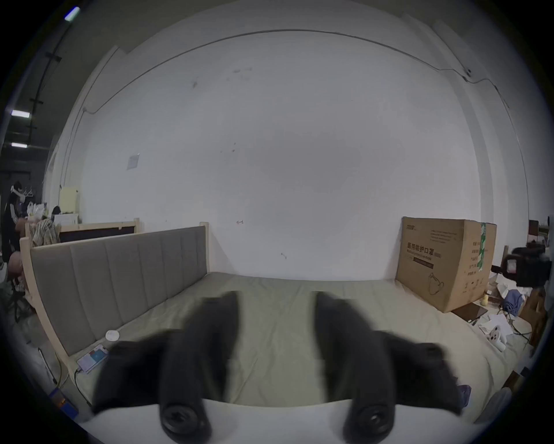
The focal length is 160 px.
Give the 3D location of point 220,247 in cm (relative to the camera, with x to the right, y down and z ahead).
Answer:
(-43.8, 18.9, 121.0)

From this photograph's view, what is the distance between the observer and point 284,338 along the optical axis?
51.4 cm

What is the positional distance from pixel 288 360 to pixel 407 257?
108.9 centimetres

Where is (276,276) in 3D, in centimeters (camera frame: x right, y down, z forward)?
(-0.6, 39.4, 117.1)

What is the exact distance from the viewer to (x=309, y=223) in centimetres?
113.2

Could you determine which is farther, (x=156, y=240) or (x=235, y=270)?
(x=235, y=270)

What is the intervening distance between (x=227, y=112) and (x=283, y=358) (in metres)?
1.631

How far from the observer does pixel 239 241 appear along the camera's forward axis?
1.192 m

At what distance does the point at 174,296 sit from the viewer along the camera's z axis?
739mm

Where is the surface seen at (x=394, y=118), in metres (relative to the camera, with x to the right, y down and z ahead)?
(1.008, -0.896, 0.992)

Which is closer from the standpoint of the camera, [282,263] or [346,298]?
[346,298]

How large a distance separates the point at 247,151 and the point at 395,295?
143.1cm

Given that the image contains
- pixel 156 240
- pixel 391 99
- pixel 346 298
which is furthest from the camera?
pixel 391 99

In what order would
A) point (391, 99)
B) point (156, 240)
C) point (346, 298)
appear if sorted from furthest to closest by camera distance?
point (391, 99) → point (346, 298) → point (156, 240)

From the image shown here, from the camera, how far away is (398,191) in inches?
40.87

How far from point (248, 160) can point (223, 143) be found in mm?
278

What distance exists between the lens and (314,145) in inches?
43.26

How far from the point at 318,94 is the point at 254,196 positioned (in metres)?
1.023

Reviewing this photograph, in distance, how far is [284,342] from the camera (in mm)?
493

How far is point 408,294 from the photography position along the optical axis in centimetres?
76.1

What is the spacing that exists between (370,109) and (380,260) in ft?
4.094

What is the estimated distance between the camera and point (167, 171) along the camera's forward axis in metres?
1.239

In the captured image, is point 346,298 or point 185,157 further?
point 185,157
